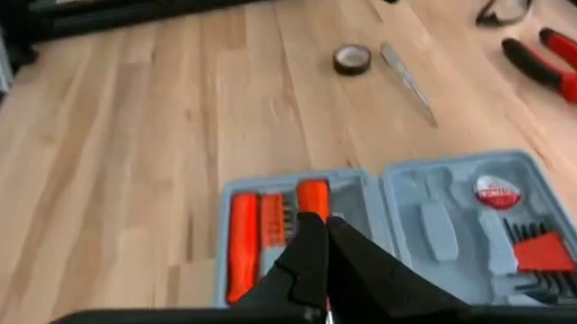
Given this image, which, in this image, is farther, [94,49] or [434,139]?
[94,49]

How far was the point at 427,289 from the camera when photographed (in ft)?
0.205

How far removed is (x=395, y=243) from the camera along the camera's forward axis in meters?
0.256

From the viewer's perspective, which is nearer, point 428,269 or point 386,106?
point 428,269

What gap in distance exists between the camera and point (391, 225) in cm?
26.5

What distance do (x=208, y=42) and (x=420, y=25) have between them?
27.3cm

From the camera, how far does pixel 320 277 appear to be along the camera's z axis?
67 millimetres

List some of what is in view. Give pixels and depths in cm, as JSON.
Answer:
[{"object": "small tape roll", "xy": [352, 60], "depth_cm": 42.5}]

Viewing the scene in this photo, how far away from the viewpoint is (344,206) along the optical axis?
0.928 feet

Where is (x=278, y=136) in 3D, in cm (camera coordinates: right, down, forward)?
(-1.0, -2.6, 36.7)

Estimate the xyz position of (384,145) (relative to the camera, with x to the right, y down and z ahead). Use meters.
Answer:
(0.091, -0.016, 0.344)

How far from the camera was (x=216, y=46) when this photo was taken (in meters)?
0.482

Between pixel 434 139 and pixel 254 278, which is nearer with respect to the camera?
pixel 254 278

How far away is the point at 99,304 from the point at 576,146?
418mm

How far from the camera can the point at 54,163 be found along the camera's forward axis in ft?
1.246

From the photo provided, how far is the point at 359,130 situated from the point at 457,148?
0.299ft

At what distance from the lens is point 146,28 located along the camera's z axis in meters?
0.532

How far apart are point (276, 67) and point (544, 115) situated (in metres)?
0.284
